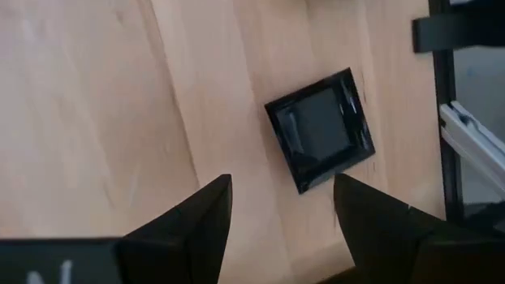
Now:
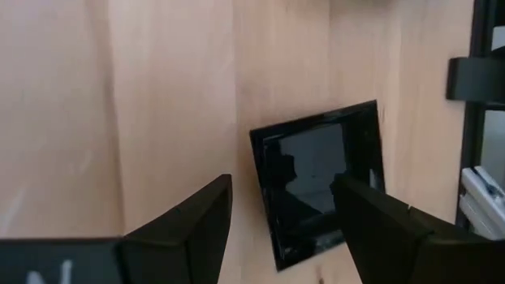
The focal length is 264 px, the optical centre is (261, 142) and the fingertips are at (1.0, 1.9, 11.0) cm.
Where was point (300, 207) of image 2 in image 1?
[311, 160]
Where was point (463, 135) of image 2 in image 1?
[436, 79]
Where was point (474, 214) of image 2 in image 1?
[453, 141]
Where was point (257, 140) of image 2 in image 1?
[271, 111]
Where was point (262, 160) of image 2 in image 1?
[278, 124]
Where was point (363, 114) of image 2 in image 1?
[342, 79]
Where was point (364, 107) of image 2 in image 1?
[343, 74]
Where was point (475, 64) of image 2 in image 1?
[435, 20]
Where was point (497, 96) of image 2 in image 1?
[460, 41]
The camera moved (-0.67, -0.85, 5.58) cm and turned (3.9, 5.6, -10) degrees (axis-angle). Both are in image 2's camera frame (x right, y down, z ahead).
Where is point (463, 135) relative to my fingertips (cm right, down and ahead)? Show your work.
Match in image 1: (436, 79)
Lens distortion: small
Without the rotation = (436, 79) rotated by (-3.9, -5.6, 10) degrees = (406, 128)
Parallax in x = 406 - 463 = -57 px
Pixels from centre = 406 - 261 = 145 px
Depth = (focal length · move right - pixels from centre · move ahead) / parallax = (264 · (-0.67) - 145 · 5.58) / (-57) = (-176.88 - 809.1) / (-57) = -985.98 / (-57) = 17.3 cm
Right of the camera ≈ 13.5 cm
Down from the camera ≈ -0.5 cm
Offset = (right, down, depth) - fingertips = (13.5, -0.5, 17.3) - (1.0, 1.9, 11.0) = (12.5, -2.4, 6.3) cm
Would the fingertips close on that exact spot? no
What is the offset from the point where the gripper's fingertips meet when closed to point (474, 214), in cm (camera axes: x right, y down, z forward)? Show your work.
Match in image 1: (453, 141)
Lens distortion: small
Without the rotation = (453, 141) rotated by (-3.9, -5.6, 10) degrees = (413, 188)
Parallax in x = 413 - 474 = -61 px
Pixels from centre = 413 - 261 = 152 px
Depth = (focal length · move right - pixels from centre · move ahead) / parallax = (264 · (-0.67) - 152 · 5.58) / (-61) = (-176.88 - 848.16) / (-61) = -1025.04 / (-61) = 16.8 cm
Right of the camera ≈ 13.8 cm
Down from the camera ≈ 4.6 cm
Offset = (right, down, depth) - fingertips = (13.8, 4.6, 16.8) - (1.0, 1.9, 11.0) = (12.8, 2.7, 5.8) cm
Would the fingertips close on that exact spot? no
